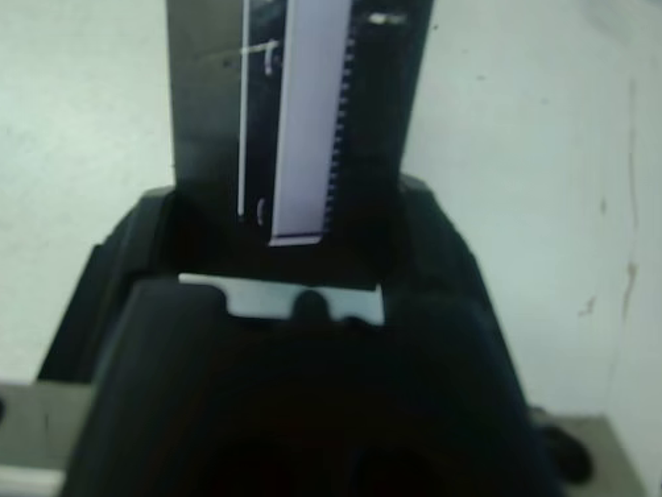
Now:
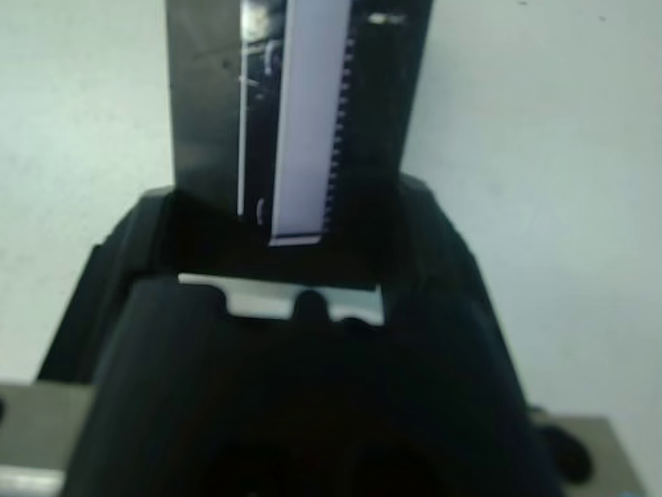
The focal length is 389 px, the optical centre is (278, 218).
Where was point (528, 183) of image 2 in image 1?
[466, 229]
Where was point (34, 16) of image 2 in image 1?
[56, 6]
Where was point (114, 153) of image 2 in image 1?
[107, 140]
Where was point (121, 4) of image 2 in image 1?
[138, 12]
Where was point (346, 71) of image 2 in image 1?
moved
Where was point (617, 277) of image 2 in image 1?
[533, 322]
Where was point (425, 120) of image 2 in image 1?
hidden
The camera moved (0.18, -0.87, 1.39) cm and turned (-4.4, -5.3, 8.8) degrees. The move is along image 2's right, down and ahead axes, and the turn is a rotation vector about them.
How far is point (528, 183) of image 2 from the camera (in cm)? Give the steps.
Match in image 1: (466, 229)
Lens distortion: small
Corrected for the turn = (466, 229) rotated by (4.4, 5.3, -8.8) degrees = (510, 166)
Shift in x = 510 − 528 = -18 px
Pixels from centre = 510 − 278 = 232 px
Depth = (focal length × move right − pixels from centre × move ahead) ÷ shift = (389 × 0.18 − 232 × 1.39) ÷ (-18) = (70.02 − 322.48) ÷ (-18) = -252.46 ÷ (-18) = 14.0 cm
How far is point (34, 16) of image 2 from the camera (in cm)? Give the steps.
Match in image 1: (56, 6)
Lens distortion: small
Corrected for the turn = (56, 6) rotated by (4.4, 5.3, -8.8) degrees = (62, 12)
Shift in x = 62 − 34 = 28 px
Pixels from centre = 62 − 278 = -216 px
Depth = (focal length × move right − pixels from centre × move ahead) ÷ shift = (389 × 0.18 − (-216) × 1.39) ÷ 28 = (70.02 − (-300.24)) ÷ 28 = 370.26 ÷ 28 = 13.2 cm
